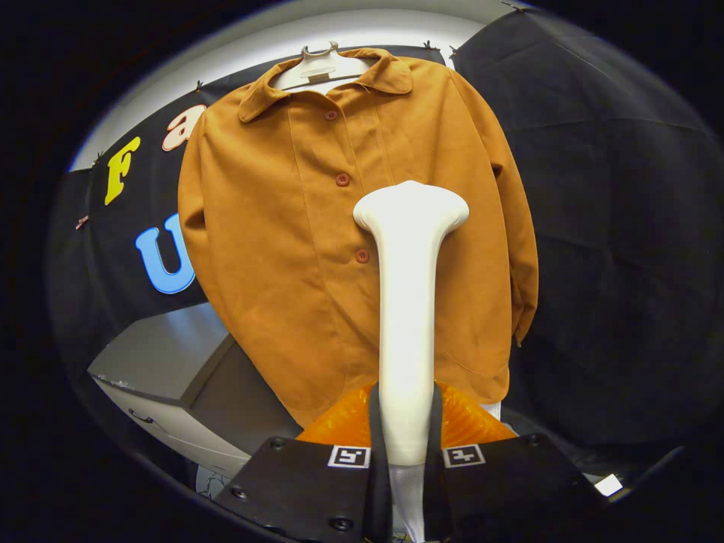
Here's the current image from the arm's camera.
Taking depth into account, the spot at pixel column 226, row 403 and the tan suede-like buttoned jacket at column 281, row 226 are 24.7cm apart.
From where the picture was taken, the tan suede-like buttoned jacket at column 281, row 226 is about 27.2cm away.
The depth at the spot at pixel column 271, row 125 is 24.3cm.
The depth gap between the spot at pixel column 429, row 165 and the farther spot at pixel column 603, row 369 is 10.5cm.
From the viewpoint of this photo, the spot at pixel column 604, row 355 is 36.2cm away.
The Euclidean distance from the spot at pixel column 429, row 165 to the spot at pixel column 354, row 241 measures 13.3cm.
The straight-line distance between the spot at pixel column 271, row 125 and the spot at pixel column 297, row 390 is 38.7cm.
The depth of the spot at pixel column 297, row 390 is 28.5cm.
